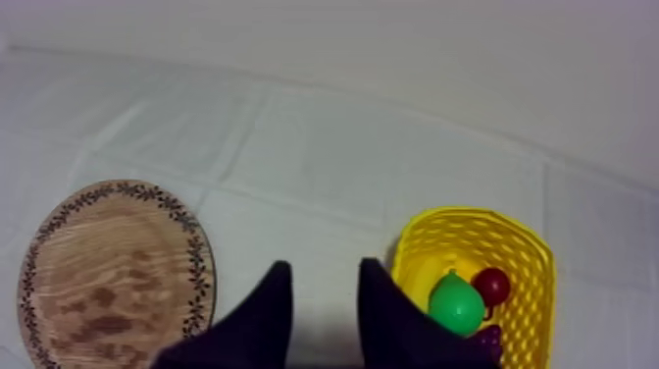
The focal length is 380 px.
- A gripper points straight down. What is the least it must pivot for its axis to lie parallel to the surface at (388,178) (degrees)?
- 90 deg
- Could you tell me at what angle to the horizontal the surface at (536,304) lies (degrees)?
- 79 deg
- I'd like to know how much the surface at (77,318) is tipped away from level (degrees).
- 1 deg
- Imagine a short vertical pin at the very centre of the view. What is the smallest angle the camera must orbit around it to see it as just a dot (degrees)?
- 29 deg
